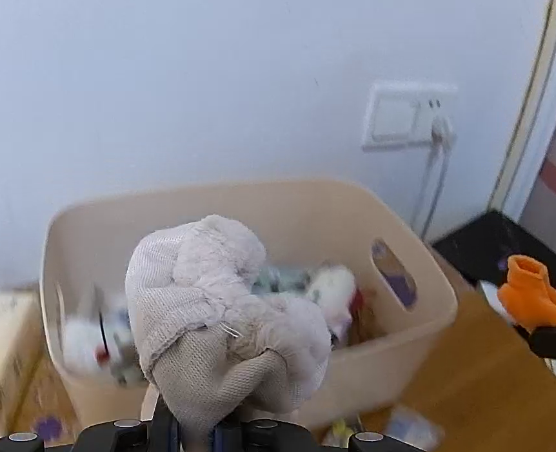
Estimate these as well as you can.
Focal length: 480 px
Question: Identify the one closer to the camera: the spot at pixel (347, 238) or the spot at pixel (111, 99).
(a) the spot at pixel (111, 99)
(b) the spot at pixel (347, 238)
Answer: a

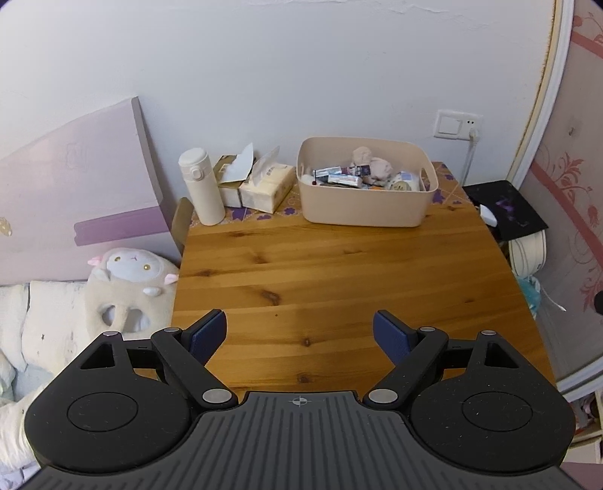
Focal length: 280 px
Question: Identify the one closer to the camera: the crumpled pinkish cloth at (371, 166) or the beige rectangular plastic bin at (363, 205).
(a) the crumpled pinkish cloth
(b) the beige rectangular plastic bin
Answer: b

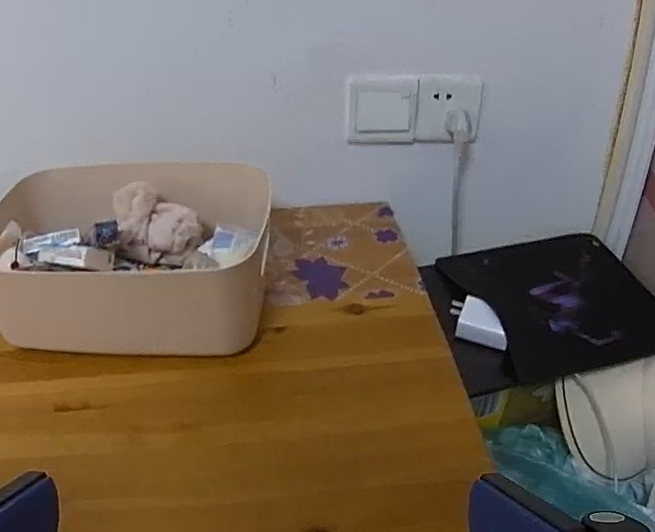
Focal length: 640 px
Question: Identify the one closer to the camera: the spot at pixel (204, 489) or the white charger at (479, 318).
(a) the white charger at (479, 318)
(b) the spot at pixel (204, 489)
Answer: b

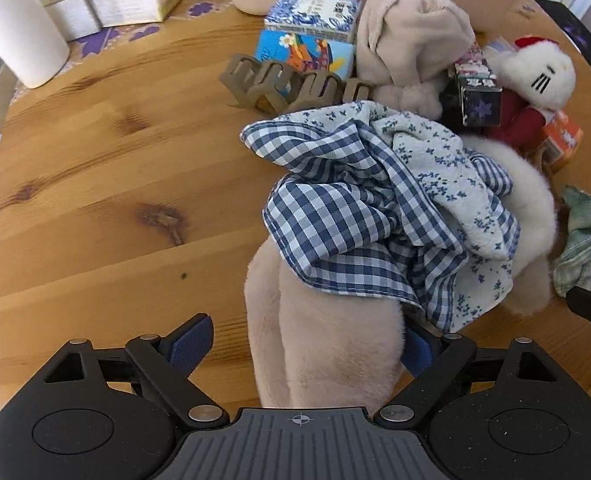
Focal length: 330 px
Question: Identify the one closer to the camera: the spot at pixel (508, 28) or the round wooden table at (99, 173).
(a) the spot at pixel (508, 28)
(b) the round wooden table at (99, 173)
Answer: b

